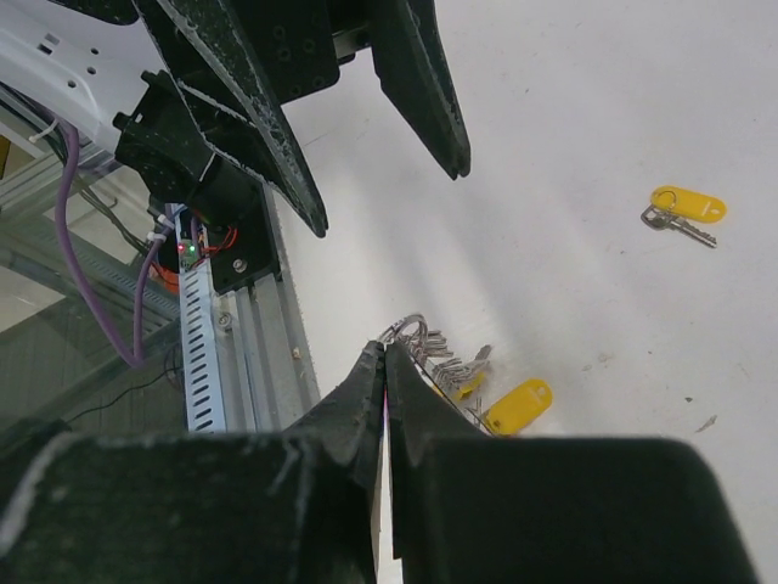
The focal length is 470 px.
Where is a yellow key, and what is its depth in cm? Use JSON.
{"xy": [512, 414], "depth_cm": 31.5}
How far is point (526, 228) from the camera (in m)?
0.378
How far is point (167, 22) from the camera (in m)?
0.148
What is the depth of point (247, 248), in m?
0.469
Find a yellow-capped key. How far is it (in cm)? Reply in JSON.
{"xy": [700, 207], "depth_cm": 33.4}
